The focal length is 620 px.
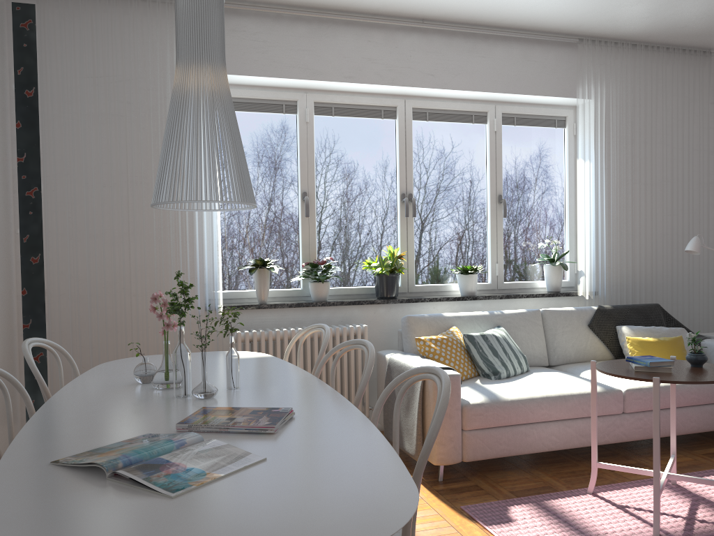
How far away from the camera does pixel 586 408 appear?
140 inches

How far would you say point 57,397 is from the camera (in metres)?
2.08

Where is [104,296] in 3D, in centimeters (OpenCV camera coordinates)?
(-155, 11, 380)

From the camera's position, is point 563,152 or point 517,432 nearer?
point 517,432

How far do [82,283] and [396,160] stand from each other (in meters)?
2.36

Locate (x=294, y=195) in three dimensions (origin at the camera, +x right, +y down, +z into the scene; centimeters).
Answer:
(-45, -60, 445)

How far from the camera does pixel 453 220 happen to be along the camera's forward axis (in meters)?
4.82

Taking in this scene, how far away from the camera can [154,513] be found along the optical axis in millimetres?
1095

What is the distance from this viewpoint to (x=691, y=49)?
5040 mm

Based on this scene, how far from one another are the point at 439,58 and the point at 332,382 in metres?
2.99

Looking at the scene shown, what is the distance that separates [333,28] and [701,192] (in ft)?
10.8

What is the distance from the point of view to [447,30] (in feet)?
14.7

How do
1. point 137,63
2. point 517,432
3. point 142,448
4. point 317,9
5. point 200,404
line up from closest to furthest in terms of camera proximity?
point 142,448 → point 200,404 → point 517,432 → point 137,63 → point 317,9

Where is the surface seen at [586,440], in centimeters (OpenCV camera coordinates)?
(132, 93, 356)

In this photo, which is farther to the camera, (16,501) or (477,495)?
(477,495)

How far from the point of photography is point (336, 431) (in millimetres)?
1597

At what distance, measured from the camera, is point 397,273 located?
4.42 m

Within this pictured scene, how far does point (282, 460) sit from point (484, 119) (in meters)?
4.04

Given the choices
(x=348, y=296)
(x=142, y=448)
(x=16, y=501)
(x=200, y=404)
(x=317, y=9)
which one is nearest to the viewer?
(x=16, y=501)

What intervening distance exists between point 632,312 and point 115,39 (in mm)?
4004

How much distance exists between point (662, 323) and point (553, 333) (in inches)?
36.7

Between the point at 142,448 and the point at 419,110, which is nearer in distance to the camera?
the point at 142,448

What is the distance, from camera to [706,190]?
16.8 feet
